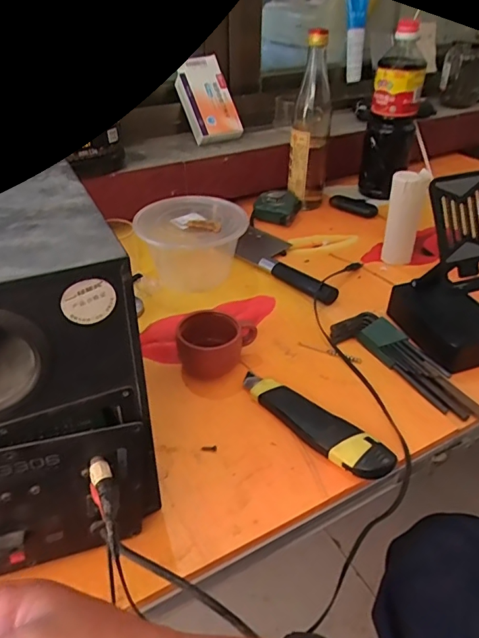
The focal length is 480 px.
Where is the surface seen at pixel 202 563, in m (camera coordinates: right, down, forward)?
(-0.026, 0.173, 0.340)

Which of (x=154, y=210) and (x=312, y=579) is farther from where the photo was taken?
(x=154, y=210)

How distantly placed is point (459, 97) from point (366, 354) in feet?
2.460

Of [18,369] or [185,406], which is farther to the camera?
[185,406]

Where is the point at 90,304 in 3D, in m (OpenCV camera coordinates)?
(-0.078, -0.007, 0.252)

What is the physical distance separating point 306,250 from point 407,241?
13.8 cm

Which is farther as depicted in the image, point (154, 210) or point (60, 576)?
point (154, 210)

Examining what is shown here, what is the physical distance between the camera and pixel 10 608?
0.209 metres

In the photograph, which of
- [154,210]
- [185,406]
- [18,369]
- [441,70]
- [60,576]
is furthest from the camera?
[441,70]

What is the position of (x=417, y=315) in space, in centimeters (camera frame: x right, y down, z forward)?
(19.8, -0.4, 53.7)

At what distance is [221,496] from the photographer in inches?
15.16

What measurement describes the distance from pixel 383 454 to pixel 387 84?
1.918 feet

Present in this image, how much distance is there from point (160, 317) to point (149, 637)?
0.400 metres

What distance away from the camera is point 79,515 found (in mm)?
316

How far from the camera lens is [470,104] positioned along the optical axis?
0.994 meters

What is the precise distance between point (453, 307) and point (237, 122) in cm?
47.1

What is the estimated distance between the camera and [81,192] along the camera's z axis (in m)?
0.309

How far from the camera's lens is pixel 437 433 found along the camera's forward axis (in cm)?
43.2

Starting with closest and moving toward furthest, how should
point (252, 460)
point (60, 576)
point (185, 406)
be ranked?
point (60, 576)
point (252, 460)
point (185, 406)

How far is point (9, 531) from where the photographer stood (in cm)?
29.9

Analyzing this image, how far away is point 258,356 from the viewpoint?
1.690 ft

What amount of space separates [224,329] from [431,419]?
0.218 m

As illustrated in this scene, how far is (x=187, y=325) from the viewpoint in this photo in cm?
50.4
